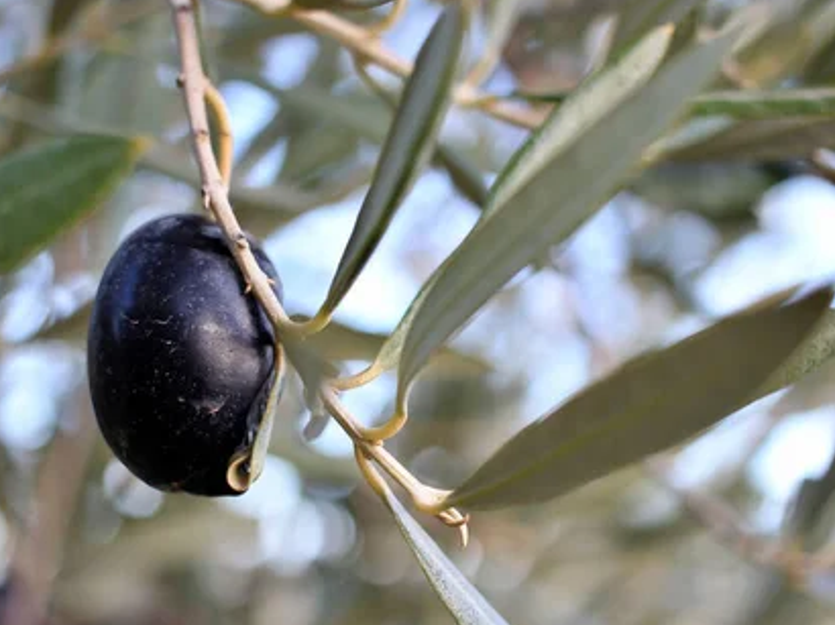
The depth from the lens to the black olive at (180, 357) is 0.154 m.
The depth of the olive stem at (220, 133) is 0.167 m.
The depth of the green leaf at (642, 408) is 0.134 m.
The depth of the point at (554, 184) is 0.127 m.
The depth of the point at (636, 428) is 0.136 m.
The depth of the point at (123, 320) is 0.156 m.
